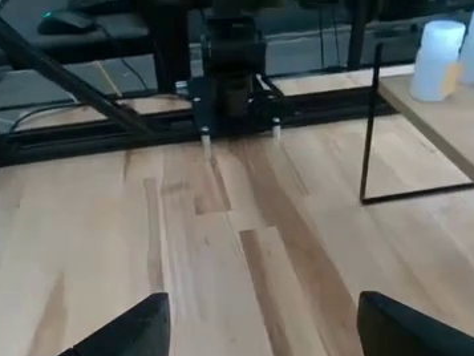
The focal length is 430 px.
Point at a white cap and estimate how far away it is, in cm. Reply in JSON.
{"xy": [441, 31], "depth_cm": 34.9}
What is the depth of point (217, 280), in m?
0.43
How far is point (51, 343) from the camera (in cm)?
38.1
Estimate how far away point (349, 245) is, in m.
0.46
